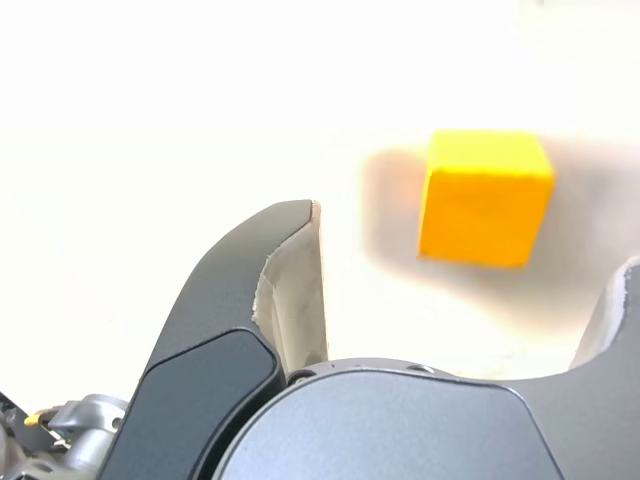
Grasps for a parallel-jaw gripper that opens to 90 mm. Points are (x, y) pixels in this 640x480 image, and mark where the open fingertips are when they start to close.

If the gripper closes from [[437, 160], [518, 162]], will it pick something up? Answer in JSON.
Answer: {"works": false, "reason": "too_narrow"}

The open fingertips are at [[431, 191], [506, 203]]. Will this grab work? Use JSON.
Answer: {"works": false, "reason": "too_narrow"}

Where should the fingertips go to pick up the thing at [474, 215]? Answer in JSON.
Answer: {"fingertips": [[394, 173], [556, 194]]}

